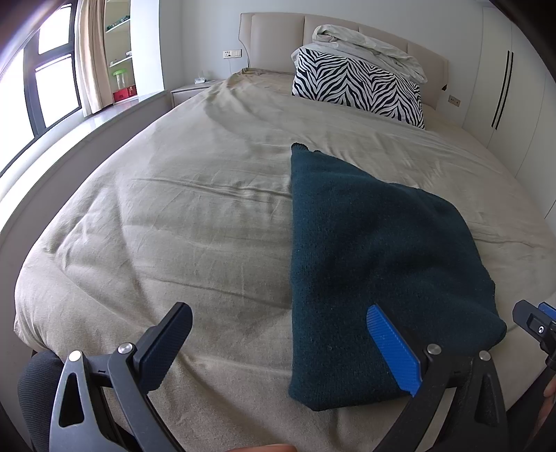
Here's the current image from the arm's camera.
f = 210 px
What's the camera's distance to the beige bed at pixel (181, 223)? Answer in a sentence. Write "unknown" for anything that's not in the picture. The beige bed at pixel (181, 223) sits about 0.226 metres away.
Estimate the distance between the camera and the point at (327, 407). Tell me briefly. 0.109 metres from the camera.
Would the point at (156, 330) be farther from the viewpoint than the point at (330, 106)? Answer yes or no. No
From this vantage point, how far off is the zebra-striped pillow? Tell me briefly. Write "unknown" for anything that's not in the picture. Looks like 0.681 metres.
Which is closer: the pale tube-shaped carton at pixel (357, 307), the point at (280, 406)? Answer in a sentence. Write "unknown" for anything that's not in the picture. unknown
